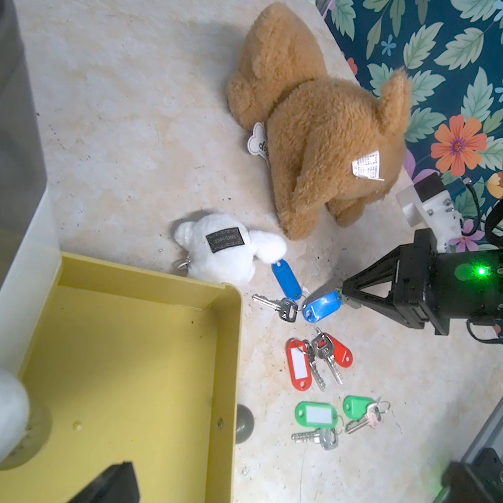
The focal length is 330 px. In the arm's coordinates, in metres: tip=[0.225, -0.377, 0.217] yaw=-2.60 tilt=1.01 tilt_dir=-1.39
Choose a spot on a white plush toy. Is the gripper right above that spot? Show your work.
White plush toy: pixel (221, 246)
Where the gripper would land: (166, 468)
Gap right in the picture ≈ 0.013 m
Gap up in the picture ≈ 0.171 m
Picture right, in the arm's axes = (cos(yaw), sin(yaw)) = (cos(-2.60), sin(-2.60)) = (-0.857, -0.516)
Picture up, in the arm's axes = (-sin(yaw), cos(yaw)) = (0.516, -0.857)
Move = gap right · picture right + gap up · picture up = 0.013 · (-0.857, -0.516) + 0.171 · (0.516, -0.857) = (0.077, -0.153) m
Target = tip + move = (0.225, -0.377) + (0.077, -0.153) = (0.302, -0.530) m
Length of the move = √(0.077² + (-0.153)²) = 0.171 m
Lined up (within 0.02 m)? 0.171 ≥ 0.02, so no
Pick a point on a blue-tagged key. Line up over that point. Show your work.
Blue-tagged key: pixel (283, 272)
Where the gripper would land: (166, 468)
Gap right in the picture ≈ 0.094 m
Gap up in the picture ≈ 0.183 m
Picture right, in the arm's axes = (cos(yaw), sin(yaw)) = (cos(-2.60), sin(-2.60)) = (-0.857, -0.516)
Picture up, in the arm's axes = (-sin(yaw), cos(yaw)) = (0.516, -0.857)
Move = gap right · picture right + gap up · picture up = 0.094 · (-0.857, -0.516) + 0.183 · (0.516, -0.857) = (0.014, -0.205) m
Target = tip + move = (0.225, -0.377) + (0.014, -0.205) = (0.239, -0.582) m
Length of the move = √(0.014² + (-0.205)²) = 0.205 m
Lined up to begin with (within 0.02 m)? 0.205 ≥ 0.02, so no
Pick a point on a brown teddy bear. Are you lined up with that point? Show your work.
Brown teddy bear: pixel (329, 123)
Where the gripper would land: (166, 468)
Gap right in the picture ≈ 0.080 m
Gap up in the picture ≈ 0.272 m
Picture right, in the arm's axes = (cos(yaw), sin(yaw)) = (cos(-2.60), sin(-2.60)) = (-0.857, -0.516)
Picture up, in the arm's axes = (-sin(yaw), cos(yaw)) = (0.516, -0.857)
Move = gap right · picture right + gap up · picture up = 0.080 · (-0.857, -0.516) + 0.272 · (0.516, -0.857) = (0.072, -0.274) m
Target = tip + move = (0.225, -0.377) + (0.072, -0.274) = (0.297, -0.651) m
Length of the move = √(0.072² + (-0.274)²) = 0.283 m
Lined up (within 0.02 m)? 0.283 ≥ 0.02, so no
